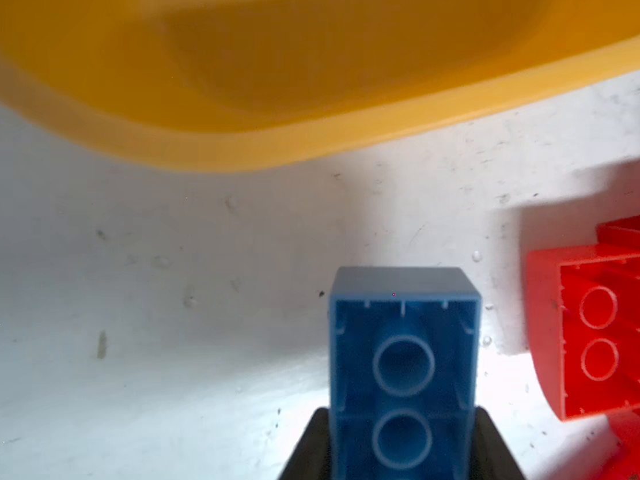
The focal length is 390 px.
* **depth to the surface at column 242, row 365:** 139 millimetres
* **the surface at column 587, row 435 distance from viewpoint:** 139 millimetres
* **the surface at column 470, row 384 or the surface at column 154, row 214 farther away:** The surface at column 154, row 214
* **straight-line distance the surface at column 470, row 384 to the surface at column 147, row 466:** 114 millimetres
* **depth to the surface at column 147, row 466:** 145 millimetres
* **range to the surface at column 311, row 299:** 135 millimetres
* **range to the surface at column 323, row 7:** 119 millimetres
